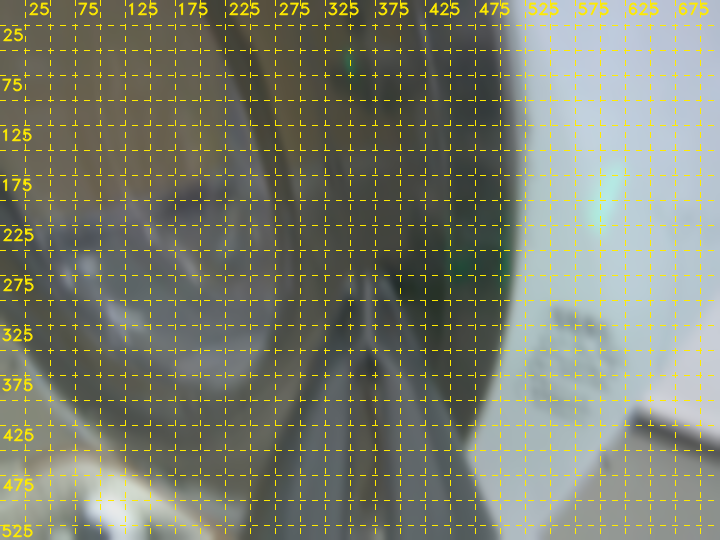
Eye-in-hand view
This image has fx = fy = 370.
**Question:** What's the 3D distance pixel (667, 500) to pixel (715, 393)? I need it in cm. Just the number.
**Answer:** 20.4

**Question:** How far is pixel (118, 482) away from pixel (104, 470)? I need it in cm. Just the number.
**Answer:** 2.0

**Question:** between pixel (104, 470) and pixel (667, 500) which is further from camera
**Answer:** pixel (667, 500)

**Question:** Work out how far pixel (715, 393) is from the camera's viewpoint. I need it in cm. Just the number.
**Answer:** 61.1

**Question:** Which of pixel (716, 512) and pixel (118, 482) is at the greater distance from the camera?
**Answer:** pixel (716, 512)

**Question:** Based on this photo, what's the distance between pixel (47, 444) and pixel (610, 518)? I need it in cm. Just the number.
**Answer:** 89.1

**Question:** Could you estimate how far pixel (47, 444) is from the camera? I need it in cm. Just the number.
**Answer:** 54.9

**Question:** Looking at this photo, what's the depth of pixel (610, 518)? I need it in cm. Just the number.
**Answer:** 56.4

